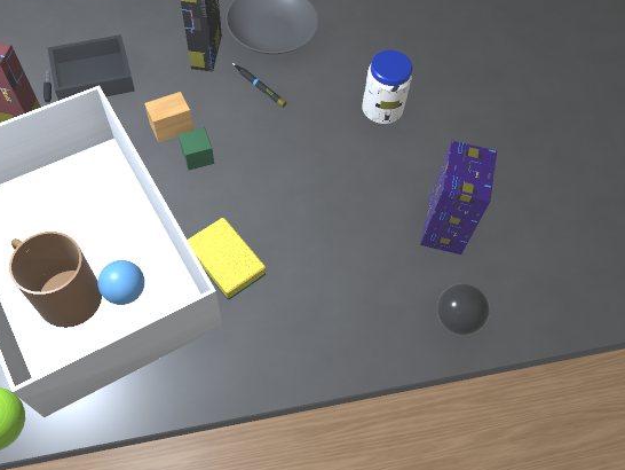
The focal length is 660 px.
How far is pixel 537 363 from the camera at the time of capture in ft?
3.11

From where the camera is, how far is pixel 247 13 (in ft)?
4.01

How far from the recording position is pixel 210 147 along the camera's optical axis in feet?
3.38

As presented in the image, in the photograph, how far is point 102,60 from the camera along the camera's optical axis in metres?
1.16

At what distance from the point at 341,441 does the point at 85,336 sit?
77.1 centimetres

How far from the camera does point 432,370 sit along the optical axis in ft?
3.01

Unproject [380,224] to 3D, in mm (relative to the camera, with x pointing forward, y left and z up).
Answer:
(1030, -106, 17)

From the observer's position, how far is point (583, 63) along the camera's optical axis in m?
1.22

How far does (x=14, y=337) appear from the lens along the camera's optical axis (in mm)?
901

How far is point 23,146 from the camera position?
3.244ft

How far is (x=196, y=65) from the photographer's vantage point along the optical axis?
1154mm

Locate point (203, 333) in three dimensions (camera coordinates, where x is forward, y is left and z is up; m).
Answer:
(0.917, 0.152, -0.136)

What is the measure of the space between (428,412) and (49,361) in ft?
3.07

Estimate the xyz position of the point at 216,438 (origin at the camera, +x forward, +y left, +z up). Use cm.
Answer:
(148.6, 21.7, -46.0)

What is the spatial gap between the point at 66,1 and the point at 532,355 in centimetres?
101.5
